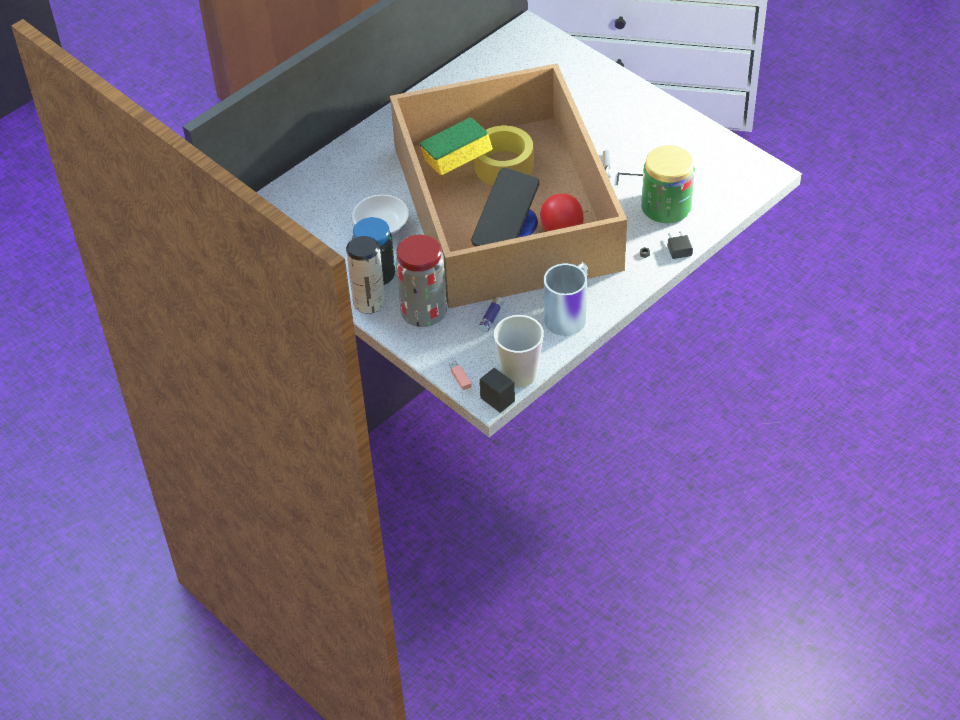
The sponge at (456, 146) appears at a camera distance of 10ft.
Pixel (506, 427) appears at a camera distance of 12ft.
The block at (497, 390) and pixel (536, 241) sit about 1ft from each other.
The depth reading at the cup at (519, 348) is 9ft.
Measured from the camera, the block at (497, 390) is 9ft away.
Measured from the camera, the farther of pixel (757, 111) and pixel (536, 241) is pixel (757, 111).
